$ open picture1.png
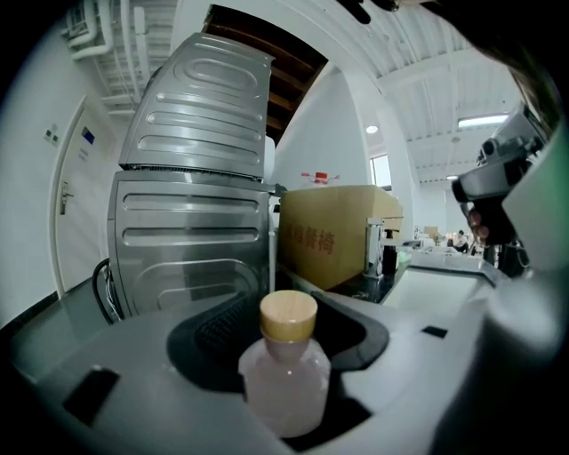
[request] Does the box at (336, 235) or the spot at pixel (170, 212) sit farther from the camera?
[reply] The box at (336, 235)
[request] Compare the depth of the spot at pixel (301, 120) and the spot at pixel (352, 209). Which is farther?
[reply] The spot at pixel (301, 120)
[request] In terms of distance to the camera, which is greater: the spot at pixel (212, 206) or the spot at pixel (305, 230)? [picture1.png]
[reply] The spot at pixel (305, 230)
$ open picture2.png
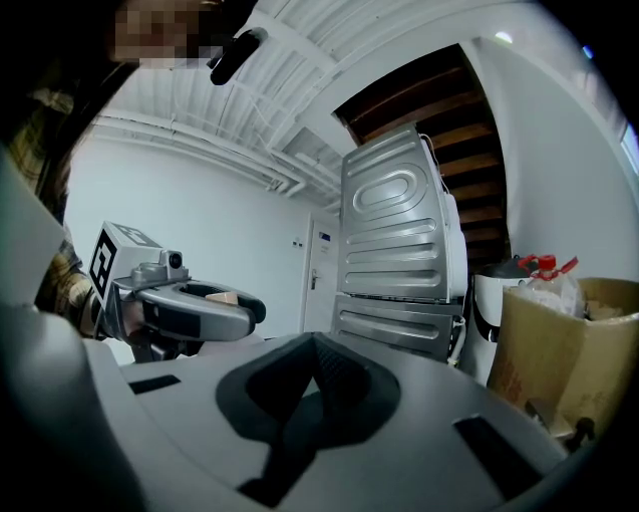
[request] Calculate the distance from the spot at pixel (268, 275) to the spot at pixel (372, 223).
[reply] 164.4 cm
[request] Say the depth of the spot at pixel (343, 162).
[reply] 83.9 cm
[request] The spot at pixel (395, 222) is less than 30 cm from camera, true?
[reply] No
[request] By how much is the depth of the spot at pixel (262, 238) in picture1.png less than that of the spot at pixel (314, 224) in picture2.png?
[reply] 206.3 cm
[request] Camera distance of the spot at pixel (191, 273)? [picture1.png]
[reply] 32.9 cm
